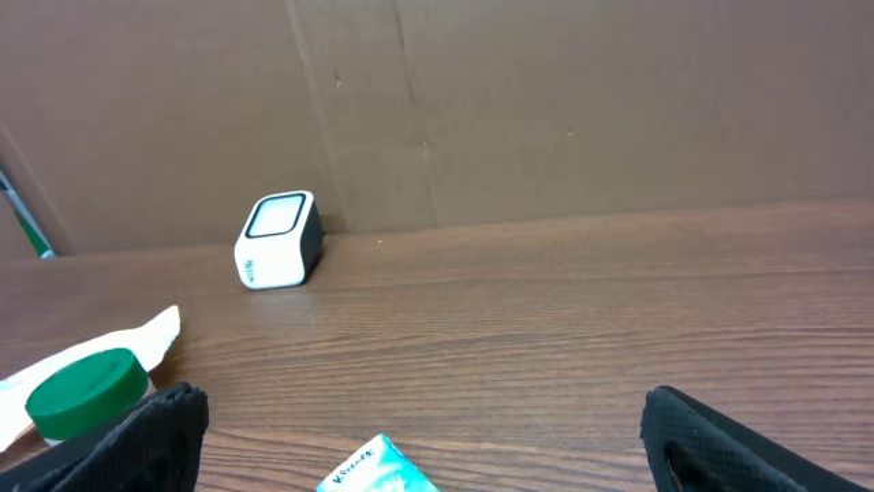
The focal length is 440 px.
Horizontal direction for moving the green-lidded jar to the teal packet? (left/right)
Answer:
Right.
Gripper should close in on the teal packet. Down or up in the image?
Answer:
Down.
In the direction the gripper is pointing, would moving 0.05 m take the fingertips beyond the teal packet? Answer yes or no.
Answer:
No.
